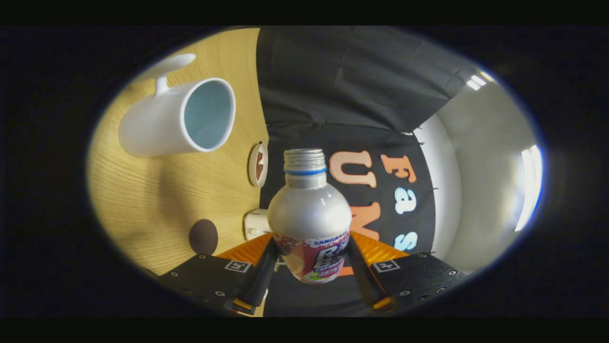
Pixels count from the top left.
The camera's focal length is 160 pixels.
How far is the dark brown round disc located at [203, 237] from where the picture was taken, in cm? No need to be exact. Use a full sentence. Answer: Measured from the camera, the dark brown round disc located at [203, 237] is 22 cm away.
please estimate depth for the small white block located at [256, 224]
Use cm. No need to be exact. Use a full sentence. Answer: From the viewpoint of this photo, the small white block located at [256, 224] is 48 cm away.
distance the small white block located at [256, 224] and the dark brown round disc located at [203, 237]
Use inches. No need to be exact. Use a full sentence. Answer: As the crow flies, the small white block located at [256, 224] to the dark brown round disc located at [203, 237] is 10 in.
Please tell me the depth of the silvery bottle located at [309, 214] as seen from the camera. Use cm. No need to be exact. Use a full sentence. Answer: The z-distance from the camera to the silvery bottle located at [309, 214] is 9 cm.
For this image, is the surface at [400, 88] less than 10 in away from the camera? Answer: No.
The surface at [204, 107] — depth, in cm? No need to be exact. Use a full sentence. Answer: The depth of the surface at [204, 107] is 8 cm.
